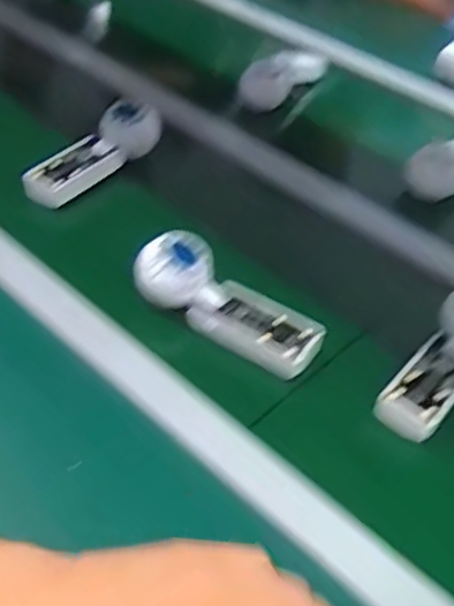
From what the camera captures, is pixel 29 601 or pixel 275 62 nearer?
pixel 29 601

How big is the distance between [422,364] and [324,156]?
2.908ft

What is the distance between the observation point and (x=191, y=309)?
0.61 meters

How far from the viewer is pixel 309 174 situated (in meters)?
1.43

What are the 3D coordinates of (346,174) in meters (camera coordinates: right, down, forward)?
(0.242, -0.262, 1.422)

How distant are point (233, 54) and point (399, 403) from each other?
4.033 ft

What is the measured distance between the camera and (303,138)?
1360 millimetres

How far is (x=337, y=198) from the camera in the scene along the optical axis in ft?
4.76

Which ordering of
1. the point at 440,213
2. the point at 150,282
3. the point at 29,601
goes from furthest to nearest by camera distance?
the point at 440,213 > the point at 150,282 > the point at 29,601

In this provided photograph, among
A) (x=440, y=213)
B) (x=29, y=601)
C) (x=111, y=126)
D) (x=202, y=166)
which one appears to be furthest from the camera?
(x=202, y=166)

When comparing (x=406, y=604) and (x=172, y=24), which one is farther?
(x=172, y=24)

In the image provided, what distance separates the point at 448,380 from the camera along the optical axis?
1.875 feet

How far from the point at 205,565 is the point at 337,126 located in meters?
1.17

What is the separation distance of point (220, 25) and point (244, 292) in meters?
1.06

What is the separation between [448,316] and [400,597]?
0.26m

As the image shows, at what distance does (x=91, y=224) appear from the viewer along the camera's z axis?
74.3 centimetres

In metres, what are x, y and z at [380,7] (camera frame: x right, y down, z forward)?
(0.292, -0.562, 1.328)

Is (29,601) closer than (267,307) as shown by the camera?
Yes

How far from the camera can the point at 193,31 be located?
1552 millimetres

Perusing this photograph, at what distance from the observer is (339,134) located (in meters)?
1.35

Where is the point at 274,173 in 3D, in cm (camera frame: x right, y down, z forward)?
(9.8, -26.7, 143.1)

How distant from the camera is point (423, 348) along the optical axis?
0.60 metres

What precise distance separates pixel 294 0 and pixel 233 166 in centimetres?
33.5
